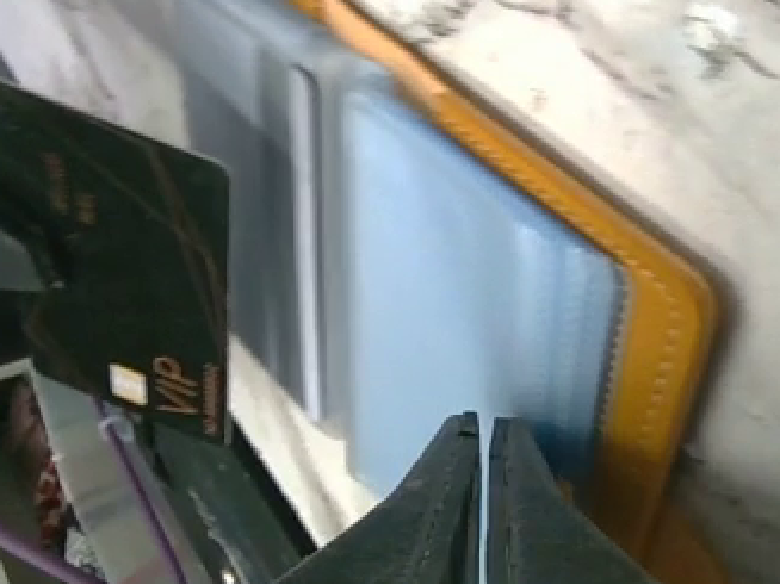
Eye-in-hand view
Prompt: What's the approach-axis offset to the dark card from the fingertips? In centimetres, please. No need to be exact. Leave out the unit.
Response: 6

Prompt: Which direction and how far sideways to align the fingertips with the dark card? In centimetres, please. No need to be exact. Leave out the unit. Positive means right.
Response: -8

